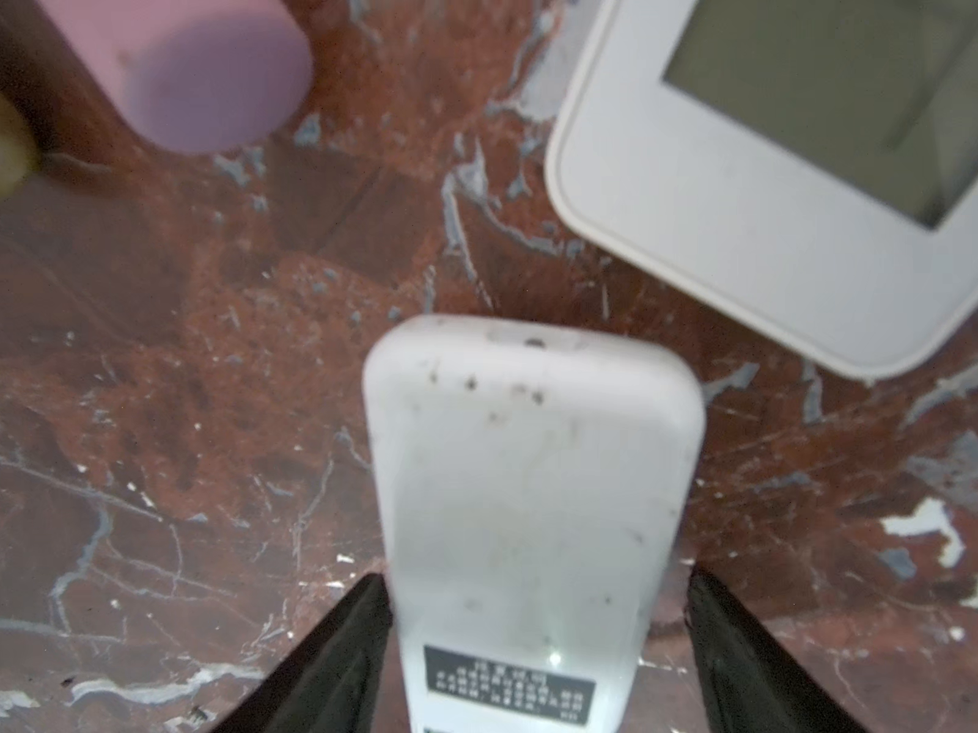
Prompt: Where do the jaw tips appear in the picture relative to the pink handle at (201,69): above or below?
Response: below

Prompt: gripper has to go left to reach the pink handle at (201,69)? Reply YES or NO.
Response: YES

